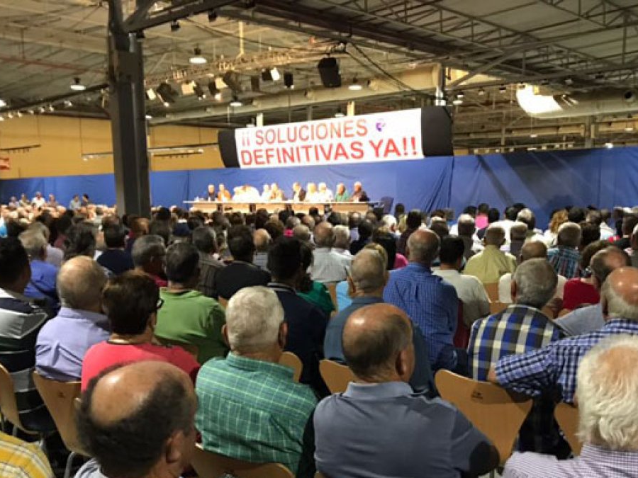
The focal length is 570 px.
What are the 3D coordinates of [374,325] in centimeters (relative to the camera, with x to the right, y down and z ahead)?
(18, 27, 181)

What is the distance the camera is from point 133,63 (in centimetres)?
887

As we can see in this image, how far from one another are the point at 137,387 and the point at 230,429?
899mm

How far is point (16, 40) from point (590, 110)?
45.0 feet

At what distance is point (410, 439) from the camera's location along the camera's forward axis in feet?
5.41

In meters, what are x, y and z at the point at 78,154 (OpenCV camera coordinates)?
(-10.19, -3.61, 24.69)

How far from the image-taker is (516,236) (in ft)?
19.7

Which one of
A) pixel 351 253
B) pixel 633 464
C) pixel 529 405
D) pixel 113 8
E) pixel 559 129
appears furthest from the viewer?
pixel 559 129

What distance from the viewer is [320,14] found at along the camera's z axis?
9254 millimetres

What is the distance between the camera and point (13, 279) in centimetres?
326

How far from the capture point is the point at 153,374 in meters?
1.20

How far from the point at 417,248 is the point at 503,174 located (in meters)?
9.66

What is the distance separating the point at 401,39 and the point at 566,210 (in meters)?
4.68

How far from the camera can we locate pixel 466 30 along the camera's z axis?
1094 centimetres

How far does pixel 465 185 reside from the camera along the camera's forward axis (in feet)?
43.5

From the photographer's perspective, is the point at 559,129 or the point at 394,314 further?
the point at 559,129

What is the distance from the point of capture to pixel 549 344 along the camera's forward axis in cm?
235

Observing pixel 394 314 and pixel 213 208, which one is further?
pixel 213 208

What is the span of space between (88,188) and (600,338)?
2149 centimetres

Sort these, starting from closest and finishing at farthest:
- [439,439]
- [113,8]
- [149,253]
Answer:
[439,439] < [149,253] < [113,8]

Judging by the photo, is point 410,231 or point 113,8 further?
point 113,8

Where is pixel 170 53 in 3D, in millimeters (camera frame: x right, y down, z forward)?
(-3635, -4552, 14209)

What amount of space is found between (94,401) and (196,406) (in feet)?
0.67
